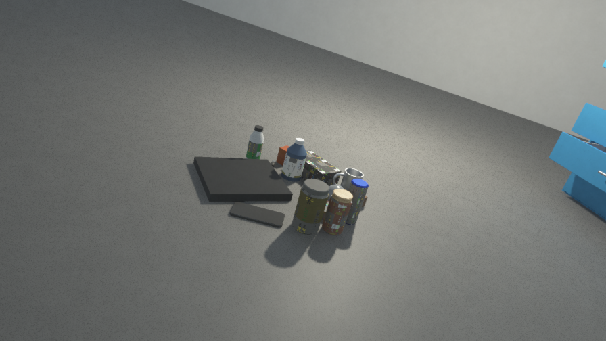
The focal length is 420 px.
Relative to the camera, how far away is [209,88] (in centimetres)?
218.6

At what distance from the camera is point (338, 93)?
2.807m

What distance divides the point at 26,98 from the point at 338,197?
1.221 m

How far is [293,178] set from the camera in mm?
1417

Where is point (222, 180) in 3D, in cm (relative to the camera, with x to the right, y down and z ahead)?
(-24.3, 3.2, 125.1)

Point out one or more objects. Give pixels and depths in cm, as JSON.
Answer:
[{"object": "jar", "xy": [310, 206], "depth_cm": 110.1}, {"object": "bottle", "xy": [294, 161], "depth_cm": 139.0}, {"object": "can", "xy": [358, 199], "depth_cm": 120.8}]

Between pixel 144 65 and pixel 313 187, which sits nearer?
pixel 313 187

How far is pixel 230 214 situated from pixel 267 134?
695 mm

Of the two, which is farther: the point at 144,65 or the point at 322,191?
the point at 144,65

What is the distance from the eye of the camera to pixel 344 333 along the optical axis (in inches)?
33.37

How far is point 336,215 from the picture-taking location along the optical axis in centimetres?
114.0

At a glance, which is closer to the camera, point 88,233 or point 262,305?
point 262,305

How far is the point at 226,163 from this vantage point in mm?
1366

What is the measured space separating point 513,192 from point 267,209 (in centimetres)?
122.9

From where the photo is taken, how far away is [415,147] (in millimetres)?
2115

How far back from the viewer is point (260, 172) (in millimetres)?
1368

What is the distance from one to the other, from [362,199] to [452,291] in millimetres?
342

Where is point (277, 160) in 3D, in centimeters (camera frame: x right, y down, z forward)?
(-9.3, -3.6, 152.9)
